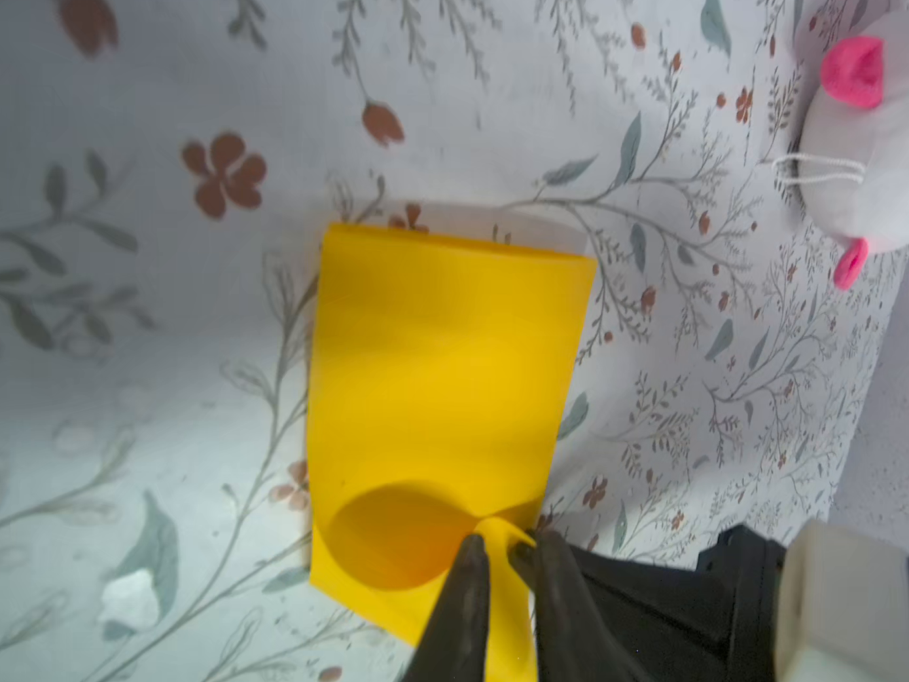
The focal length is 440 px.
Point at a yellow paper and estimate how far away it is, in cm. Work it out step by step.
Location: (447, 322)
Endpoints: (404, 639), (461, 240)
Span in pixels = √((461 − 404)² + (639 − 240)²) = 403 px
True span ≈ 12.4 cm
Distance = focal length × true span ÷ span in pixels = 440 × 12.4 ÷ 403 = 13.5 cm
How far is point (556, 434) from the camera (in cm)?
18.0
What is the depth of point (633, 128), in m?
0.179
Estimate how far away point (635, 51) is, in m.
0.170
